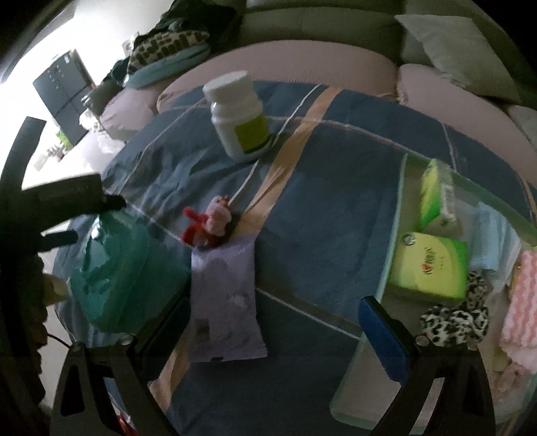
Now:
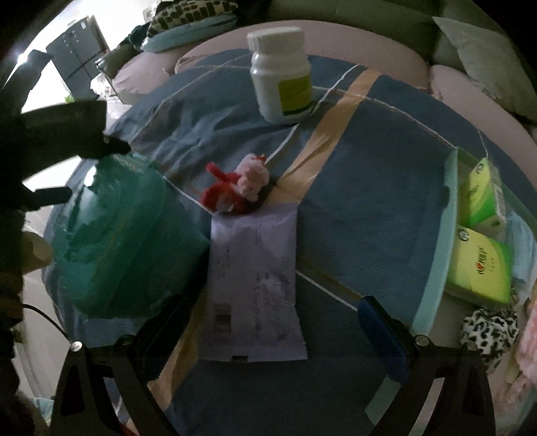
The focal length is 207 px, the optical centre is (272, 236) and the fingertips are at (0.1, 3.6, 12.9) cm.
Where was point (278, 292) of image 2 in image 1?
[242, 307]
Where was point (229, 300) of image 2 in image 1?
[207, 315]
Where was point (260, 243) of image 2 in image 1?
[227, 270]
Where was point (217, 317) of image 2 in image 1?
[199, 330]
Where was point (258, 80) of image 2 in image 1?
[218, 127]
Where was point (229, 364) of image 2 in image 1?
[209, 363]
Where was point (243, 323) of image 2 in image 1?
[218, 333]
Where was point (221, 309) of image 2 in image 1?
[201, 323]
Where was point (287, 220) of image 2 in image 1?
[246, 250]
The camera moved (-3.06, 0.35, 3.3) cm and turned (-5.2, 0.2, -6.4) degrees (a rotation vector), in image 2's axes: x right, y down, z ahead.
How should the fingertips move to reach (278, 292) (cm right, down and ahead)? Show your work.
Match in image 1: (242, 307)
Lens distortion: small
Without the rotation = (242, 307) rotated by (5.2, -0.2, 6.4) degrees = (236, 283)
Disparity in x = 236 - 278 = -42 px
Pixels from centre = 236 - 272 = -36 px
Depth = (focal length * move right - pixels from centre * move ahead) / disparity = (207 * (-3.06) - (-36) * 3.3) / (-42) = (-633.42 - (-118.8)) / (-42) = -514.62 / (-42) = 12.3 cm
Right of the camera = (x - centre x) * depth / focal length = (278 - 272) * 12.3 / 207 = 0.4 cm
Down from the camera = (y - centre y) * depth / focal length = (292 - 236) * 12.3 / 207 = 3.3 cm
Offset = (right, down, depth) - fingertips = (0.4, 3.3, 12.3) - (0.1, 3.6, 12.9) = (0.3, -0.3, -0.6) cm
Between the fingers? yes
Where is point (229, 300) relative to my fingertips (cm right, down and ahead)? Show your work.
Match in image 1: (207, 315)
Lens distortion: too large to triangulate
Depth by eye ~ 11.6 cm
Right of the camera = (x - centre x) * depth / focal length = (229 - 272) * 11.6 / 207 = -2.4 cm
Down from the camera = (y - centre y) * depth / focal length = (300 - 236) * 11.6 / 207 = 3.6 cm
Offset = (right, down, depth) - fingertips = (-2.4, 3.6, 11.6) - (0.1, 3.6, 12.9) = (-2.5, 0.0, -1.3) cm
Between the fingers? maybe
